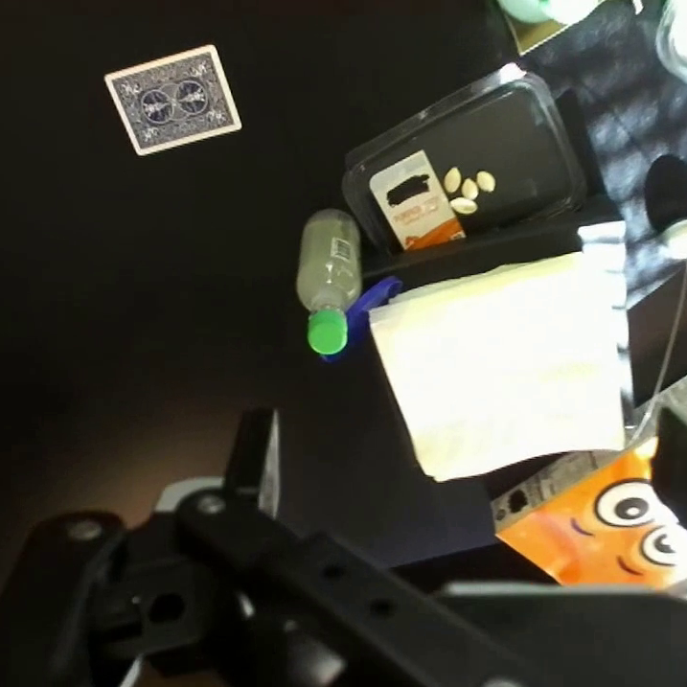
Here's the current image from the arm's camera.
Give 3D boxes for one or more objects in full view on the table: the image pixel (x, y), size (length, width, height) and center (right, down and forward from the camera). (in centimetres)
1. bottle with green cap: [329, 277], [4.4, 3.4, 17.1], [-1.0, -5.9, 52.0] cm

